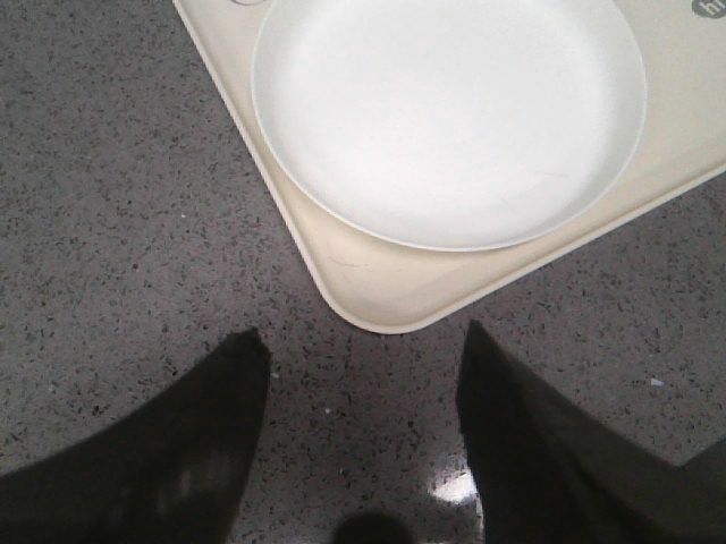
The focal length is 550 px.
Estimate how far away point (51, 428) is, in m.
0.226
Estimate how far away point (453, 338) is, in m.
0.238
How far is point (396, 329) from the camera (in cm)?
23.2
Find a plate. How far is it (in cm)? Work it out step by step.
Position in the image: (465, 125)
Endpoints: (260, 125), (642, 125)
Size in pixels = 642 - 260 = 382 px
Actual size ≈ 17.6 cm
Distance from the camera = focal length · actual size / size in pixels = 550 · 17.6 / 382 = 25.3 cm
